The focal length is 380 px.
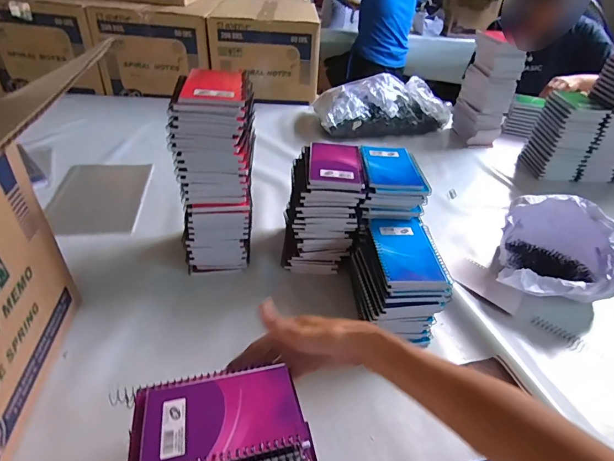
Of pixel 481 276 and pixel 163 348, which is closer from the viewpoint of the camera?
pixel 163 348

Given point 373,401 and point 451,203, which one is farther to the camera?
point 451,203

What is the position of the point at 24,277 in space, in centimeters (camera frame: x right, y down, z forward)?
(-31.4, 5.2, 43.4)

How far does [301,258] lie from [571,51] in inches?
55.26

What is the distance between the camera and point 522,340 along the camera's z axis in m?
0.545

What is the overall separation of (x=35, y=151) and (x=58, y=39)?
0.499 m

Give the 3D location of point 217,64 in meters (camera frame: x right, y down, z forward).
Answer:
(-0.288, -0.533, 1.237)

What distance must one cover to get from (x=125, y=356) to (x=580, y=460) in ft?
1.642

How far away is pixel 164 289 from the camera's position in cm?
60.3

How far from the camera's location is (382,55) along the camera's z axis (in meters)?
2.170

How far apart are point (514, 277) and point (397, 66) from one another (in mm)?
1925

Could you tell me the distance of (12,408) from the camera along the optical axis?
402 mm

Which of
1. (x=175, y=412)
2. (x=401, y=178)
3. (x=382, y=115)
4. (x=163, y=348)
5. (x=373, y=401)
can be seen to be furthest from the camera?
(x=382, y=115)

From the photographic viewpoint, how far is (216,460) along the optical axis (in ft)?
1.012

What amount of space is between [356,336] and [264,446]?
0.443ft

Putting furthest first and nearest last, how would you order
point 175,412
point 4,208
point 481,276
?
point 481,276 > point 4,208 > point 175,412

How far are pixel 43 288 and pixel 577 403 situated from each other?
67.8cm

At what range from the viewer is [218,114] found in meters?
0.494

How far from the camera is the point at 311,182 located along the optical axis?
0.555 m

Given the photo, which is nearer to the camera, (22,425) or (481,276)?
(22,425)

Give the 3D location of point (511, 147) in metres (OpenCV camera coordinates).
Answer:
(0.610, -0.247, 1.112)

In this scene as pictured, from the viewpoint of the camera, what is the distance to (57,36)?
1.195 m

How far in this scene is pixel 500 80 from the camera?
3.281 feet
